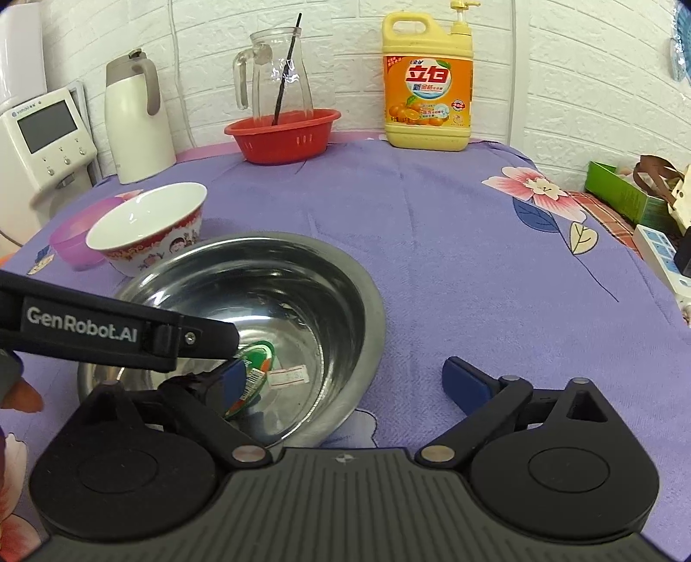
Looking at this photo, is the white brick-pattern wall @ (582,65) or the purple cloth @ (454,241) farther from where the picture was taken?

the white brick-pattern wall

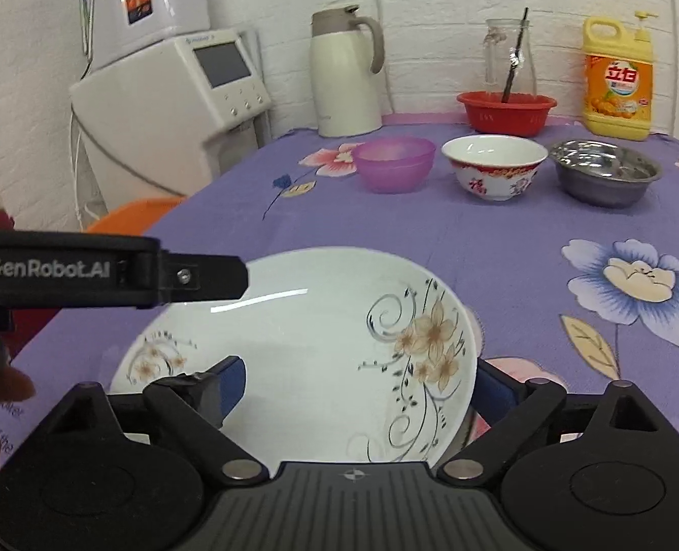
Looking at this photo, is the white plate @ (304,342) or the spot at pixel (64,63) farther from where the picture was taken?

the spot at pixel (64,63)

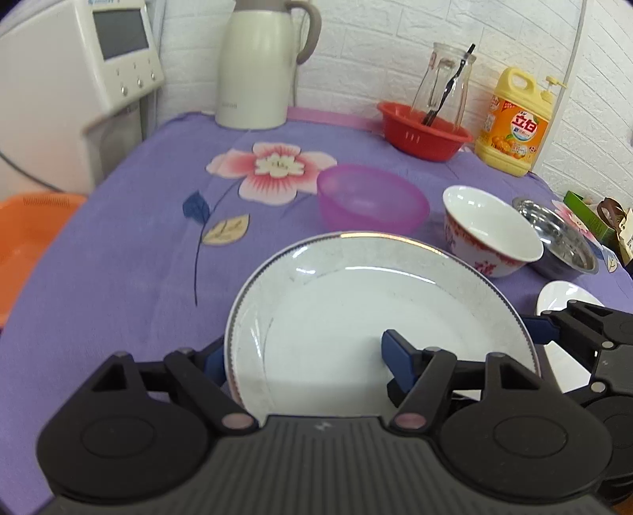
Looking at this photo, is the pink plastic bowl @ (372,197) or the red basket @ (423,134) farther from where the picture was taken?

the red basket

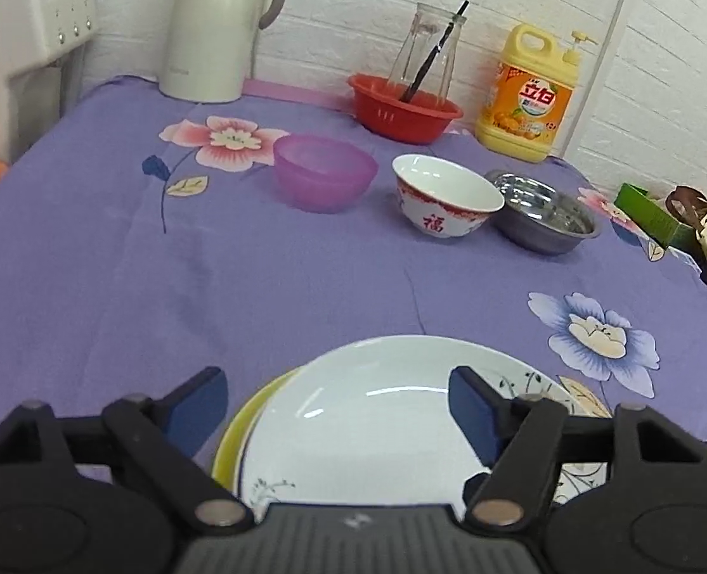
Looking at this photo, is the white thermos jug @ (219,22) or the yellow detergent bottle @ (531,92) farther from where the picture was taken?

the yellow detergent bottle

